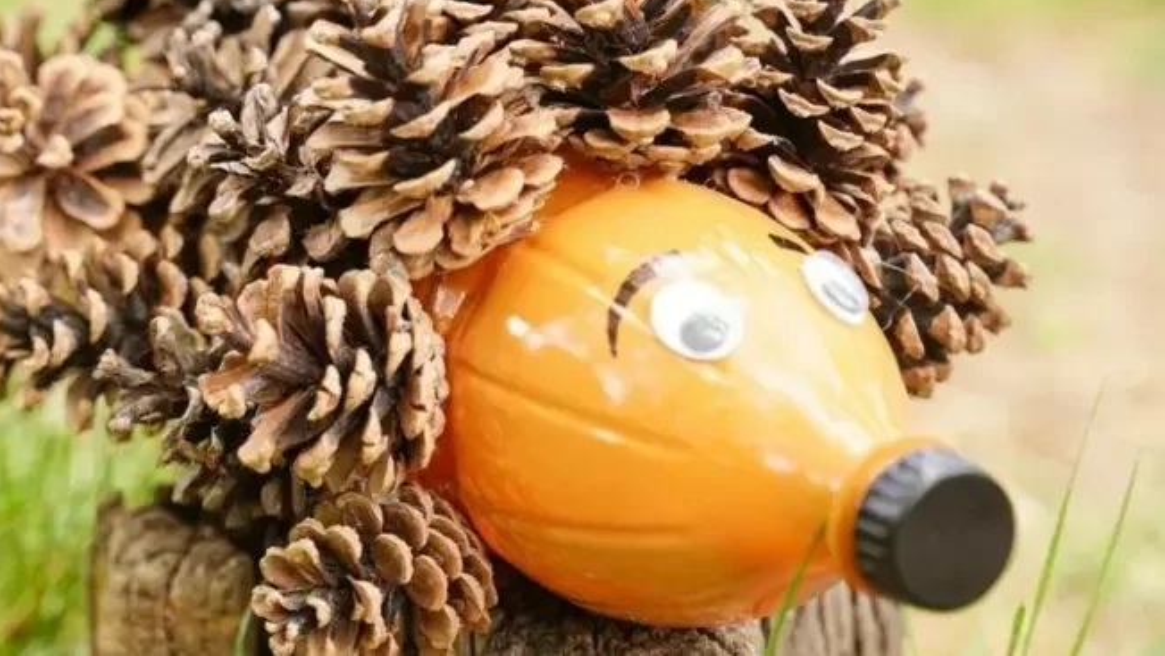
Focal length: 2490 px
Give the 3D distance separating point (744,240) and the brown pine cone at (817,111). 3.5 centimetres
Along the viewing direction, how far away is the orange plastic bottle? 47.9 centimetres
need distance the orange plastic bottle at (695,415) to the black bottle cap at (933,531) 5.2 centimetres
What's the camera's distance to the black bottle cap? 45.3 centimetres
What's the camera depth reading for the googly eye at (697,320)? 48.4 centimetres
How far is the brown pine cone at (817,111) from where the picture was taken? 51.6 centimetres
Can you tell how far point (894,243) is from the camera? 53.5 centimetres
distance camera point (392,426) 48.7 centimetres
